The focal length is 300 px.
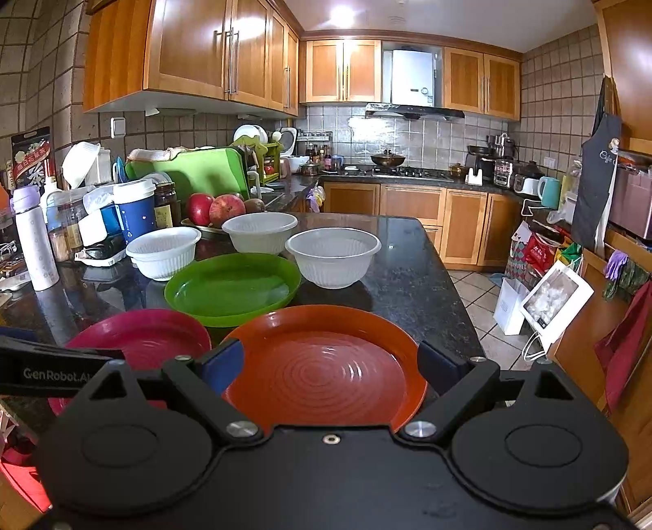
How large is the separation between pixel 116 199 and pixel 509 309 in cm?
225.5

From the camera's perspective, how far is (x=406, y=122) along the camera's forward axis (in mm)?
2967

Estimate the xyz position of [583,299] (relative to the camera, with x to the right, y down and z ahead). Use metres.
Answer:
(1.252, 0.163, 1.135)

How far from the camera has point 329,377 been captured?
26.7cm

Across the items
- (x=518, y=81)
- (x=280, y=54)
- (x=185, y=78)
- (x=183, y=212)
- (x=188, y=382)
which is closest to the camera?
(x=188, y=382)

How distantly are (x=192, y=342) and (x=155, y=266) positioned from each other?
0.179 meters

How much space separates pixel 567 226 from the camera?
1475 mm

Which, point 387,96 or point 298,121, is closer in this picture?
point 387,96

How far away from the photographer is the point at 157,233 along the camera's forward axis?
19.01 inches

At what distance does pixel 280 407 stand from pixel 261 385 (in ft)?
0.109

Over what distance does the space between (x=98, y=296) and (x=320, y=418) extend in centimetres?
41.6

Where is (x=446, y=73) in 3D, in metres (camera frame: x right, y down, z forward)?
(1.101, -1.899, 2.391)

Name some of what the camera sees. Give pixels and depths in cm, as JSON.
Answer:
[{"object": "green plate", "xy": [232, 288], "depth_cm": 42.0}, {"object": "magenta plate", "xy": [139, 338], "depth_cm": 29.7}, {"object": "bowls", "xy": [334, 261], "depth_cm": 37.7}, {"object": "orange plate", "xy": [326, 367], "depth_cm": 27.8}]

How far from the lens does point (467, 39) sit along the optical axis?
2165 millimetres

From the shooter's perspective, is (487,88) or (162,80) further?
(487,88)

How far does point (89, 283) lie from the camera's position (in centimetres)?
42.3

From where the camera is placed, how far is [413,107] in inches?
99.54

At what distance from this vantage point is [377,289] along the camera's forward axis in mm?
429
